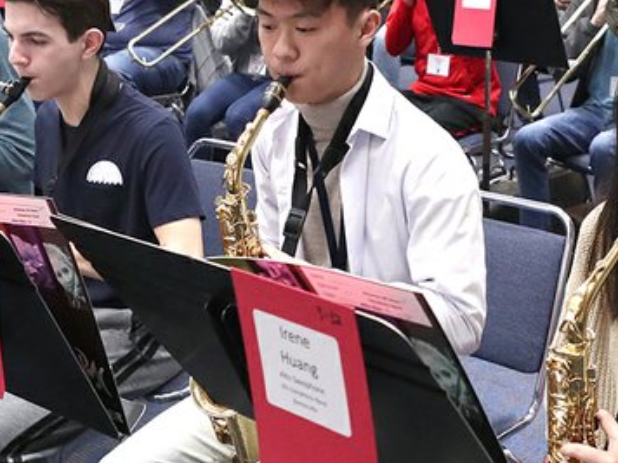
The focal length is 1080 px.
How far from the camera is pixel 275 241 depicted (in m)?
2.49

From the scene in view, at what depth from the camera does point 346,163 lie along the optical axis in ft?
7.36

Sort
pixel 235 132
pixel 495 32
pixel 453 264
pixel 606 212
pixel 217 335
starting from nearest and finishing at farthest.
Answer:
pixel 217 335
pixel 606 212
pixel 453 264
pixel 495 32
pixel 235 132

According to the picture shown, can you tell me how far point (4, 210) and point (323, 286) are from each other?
71cm

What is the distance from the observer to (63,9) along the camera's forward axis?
2.67 m

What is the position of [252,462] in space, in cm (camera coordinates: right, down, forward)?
(-12, 49, 229)

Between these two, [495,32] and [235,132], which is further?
[235,132]

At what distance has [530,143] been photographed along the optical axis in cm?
481

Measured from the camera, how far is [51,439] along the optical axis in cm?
260

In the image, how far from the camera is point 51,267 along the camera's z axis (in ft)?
5.81

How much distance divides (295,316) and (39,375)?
2.78ft

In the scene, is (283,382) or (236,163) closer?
(283,382)

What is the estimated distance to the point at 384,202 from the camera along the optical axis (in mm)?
2208

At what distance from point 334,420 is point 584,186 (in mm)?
4360

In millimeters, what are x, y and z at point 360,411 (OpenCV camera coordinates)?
(58, 203, 1209)

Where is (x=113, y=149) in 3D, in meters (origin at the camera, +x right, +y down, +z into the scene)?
(-0.46, -0.19, 2.63)

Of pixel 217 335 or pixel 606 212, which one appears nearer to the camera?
pixel 217 335

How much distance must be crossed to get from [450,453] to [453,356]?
186mm

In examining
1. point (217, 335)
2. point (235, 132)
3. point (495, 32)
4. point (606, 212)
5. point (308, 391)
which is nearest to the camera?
point (308, 391)

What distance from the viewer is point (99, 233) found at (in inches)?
61.7

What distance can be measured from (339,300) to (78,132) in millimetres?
1593

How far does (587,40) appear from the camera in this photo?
4951 mm

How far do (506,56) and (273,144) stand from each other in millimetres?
2266
